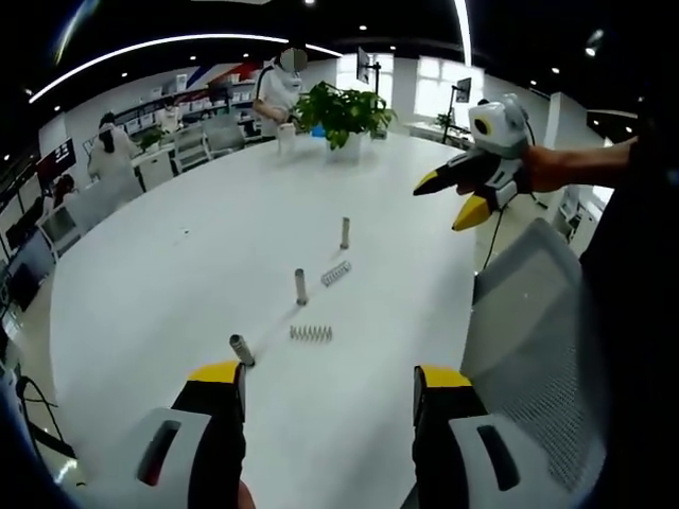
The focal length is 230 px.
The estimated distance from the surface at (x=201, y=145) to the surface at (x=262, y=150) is 201.2cm.
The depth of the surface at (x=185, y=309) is 28.6cm.
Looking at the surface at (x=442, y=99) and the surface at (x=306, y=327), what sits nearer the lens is the surface at (x=306, y=327).
